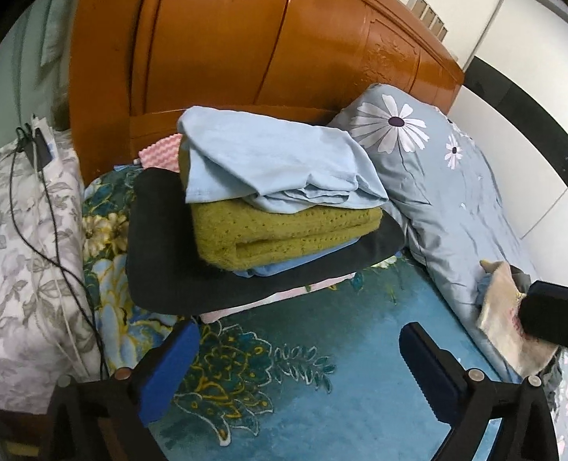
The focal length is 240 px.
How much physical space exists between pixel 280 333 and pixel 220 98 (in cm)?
48.1

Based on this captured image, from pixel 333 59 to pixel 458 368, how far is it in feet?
2.26

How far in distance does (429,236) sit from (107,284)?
63.7 centimetres

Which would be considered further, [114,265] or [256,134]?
[114,265]

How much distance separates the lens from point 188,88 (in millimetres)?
407

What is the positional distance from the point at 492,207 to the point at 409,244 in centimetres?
96.9

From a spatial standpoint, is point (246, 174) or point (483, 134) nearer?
point (246, 174)

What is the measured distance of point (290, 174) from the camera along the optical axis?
21.1 cm

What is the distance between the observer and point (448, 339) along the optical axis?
39.9 centimetres

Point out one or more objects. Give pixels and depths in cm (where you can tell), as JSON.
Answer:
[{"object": "bare teal floral bedspread", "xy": [332, 407], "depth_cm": 26.3}, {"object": "wooden headboard", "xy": [222, 44]}, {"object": "daisy-print duvet", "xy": [443, 179], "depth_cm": 67.3}, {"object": "wide dark garment", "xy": [166, 249], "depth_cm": 23.8}, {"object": "olive green knit", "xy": [281, 230], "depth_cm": 22.7}, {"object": "light blue garment", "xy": [269, 163], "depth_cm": 22.2}]

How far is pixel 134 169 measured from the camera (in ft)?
1.41

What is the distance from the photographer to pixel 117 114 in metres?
0.35

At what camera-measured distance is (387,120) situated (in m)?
0.53

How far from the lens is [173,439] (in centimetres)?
18.1

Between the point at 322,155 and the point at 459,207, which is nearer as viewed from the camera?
the point at 322,155

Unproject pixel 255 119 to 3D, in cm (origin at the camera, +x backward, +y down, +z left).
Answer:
(-28.9, -14.4, 3.7)

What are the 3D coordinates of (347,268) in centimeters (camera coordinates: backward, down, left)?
(-33.4, 5.4, -9.0)

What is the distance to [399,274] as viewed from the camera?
484mm
